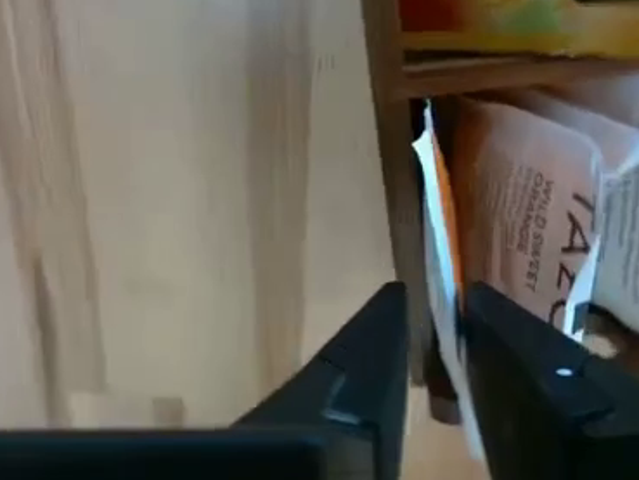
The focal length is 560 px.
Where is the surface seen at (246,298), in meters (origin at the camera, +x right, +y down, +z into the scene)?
(-0.025, 0.021, 0.206)

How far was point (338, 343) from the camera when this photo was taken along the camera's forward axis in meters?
0.079

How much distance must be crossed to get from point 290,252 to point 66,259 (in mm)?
76

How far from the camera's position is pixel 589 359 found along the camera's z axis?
0.071 meters

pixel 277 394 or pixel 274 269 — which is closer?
pixel 277 394

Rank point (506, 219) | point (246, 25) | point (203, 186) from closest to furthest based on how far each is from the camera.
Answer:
1. point (506, 219)
2. point (246, 25)
3. point (203, 186)

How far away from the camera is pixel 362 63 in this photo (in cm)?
17.1

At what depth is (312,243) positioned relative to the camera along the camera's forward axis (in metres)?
0.196

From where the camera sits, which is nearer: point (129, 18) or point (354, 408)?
point (354, 408)

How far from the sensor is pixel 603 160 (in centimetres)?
10.9

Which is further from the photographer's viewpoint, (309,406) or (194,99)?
(194,99)

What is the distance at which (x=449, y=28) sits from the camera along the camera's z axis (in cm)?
13.6

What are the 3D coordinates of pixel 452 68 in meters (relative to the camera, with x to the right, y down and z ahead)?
(0.032, -0.041, 0.131)

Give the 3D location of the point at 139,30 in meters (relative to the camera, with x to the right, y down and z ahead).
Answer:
(-0.053, -0.062, 0.172)

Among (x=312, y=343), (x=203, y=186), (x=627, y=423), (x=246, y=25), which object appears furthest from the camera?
(x=312, y=343)

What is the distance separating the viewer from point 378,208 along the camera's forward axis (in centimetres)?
19.0

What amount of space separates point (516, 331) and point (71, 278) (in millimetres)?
170

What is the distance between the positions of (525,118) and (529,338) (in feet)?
0.210

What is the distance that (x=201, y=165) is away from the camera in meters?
0.188

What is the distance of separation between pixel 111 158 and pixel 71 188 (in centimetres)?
1.7

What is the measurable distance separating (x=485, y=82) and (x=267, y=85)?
7.2cm

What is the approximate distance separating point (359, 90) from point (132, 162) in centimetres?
7.6

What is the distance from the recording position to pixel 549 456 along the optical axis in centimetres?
6.5
